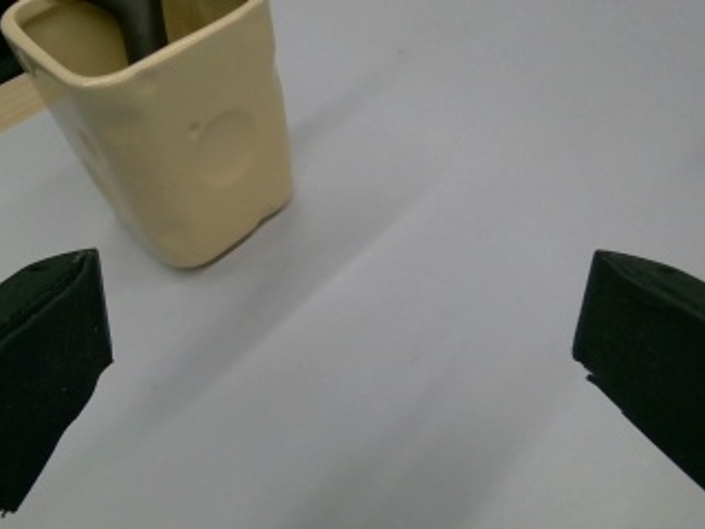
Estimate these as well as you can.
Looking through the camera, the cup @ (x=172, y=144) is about 17cm away.
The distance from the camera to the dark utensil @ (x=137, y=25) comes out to 19cm.
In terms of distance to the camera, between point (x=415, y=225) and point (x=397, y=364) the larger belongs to point (x=415, y=225).
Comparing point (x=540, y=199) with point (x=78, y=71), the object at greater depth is point (x=540, y=199).
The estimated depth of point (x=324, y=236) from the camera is 24cm.
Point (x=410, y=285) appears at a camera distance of 22cm.
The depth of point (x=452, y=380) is 20cm.
